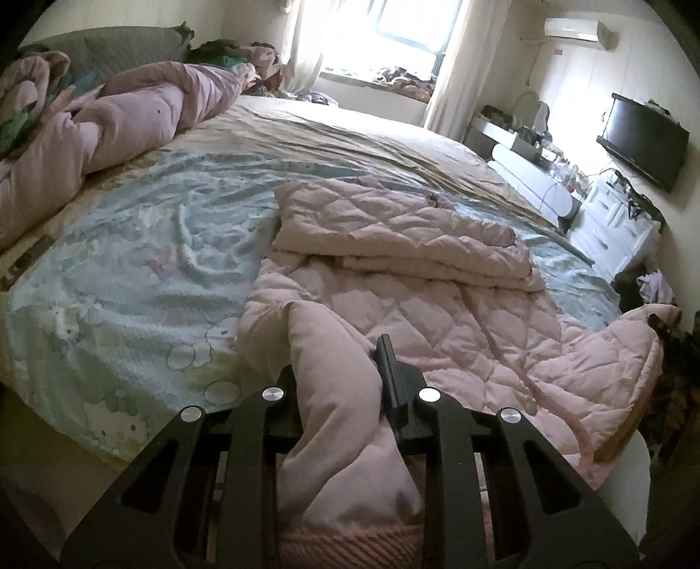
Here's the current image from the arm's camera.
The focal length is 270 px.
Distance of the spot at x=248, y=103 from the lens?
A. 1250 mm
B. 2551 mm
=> A.
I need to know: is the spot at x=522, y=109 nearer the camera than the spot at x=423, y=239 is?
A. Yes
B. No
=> B.
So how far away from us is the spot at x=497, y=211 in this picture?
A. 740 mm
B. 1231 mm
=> A.
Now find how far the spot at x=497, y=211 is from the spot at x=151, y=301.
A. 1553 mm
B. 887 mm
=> B.
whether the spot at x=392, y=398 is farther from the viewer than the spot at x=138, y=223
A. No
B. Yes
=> A.
